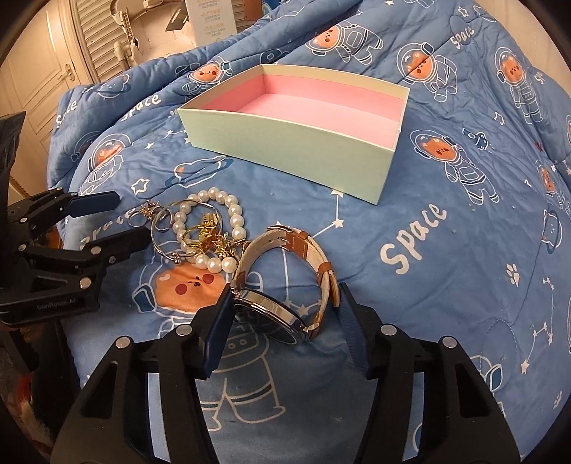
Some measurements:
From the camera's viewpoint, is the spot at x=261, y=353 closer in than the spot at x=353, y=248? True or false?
true
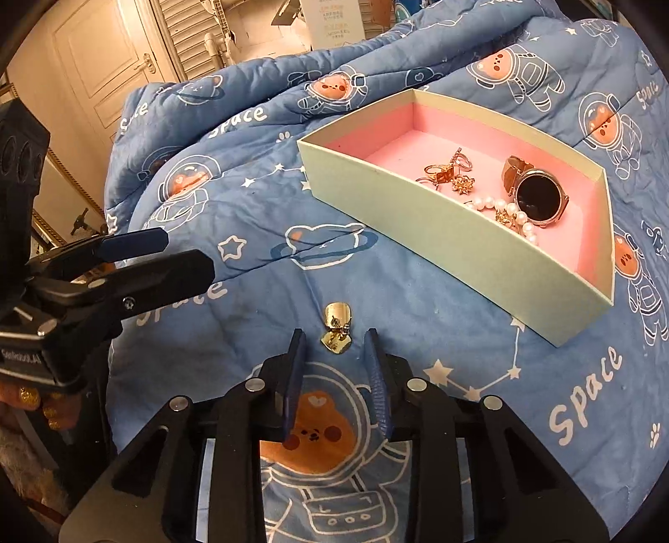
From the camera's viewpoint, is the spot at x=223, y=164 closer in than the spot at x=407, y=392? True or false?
false
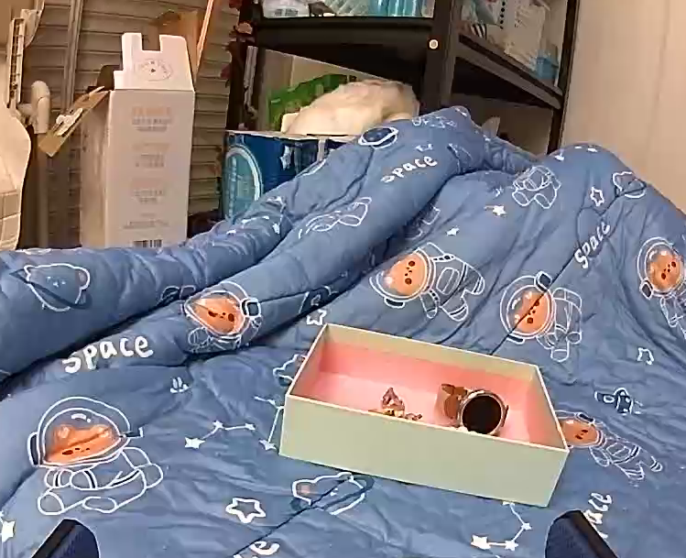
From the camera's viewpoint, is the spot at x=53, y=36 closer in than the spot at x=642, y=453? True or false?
false
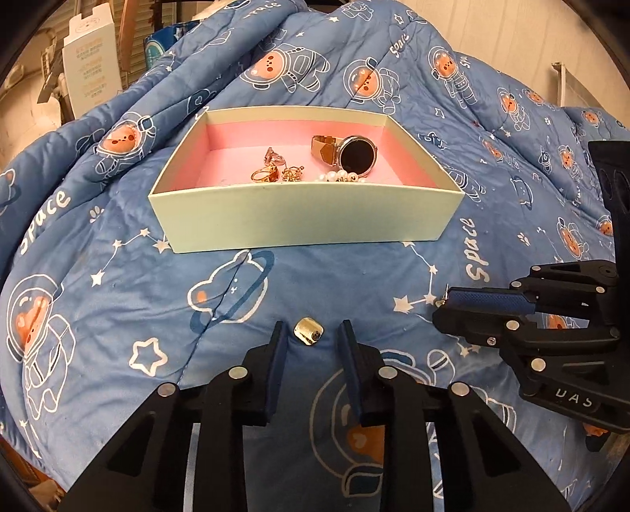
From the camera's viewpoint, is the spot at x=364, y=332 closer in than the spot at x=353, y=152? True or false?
true
